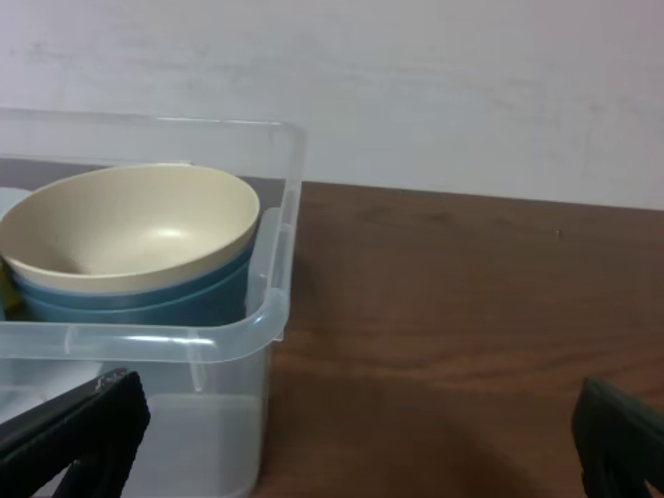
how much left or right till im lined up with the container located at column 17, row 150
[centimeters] 28.4 cm left
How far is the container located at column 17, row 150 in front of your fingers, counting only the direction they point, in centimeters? About 29.9 cm
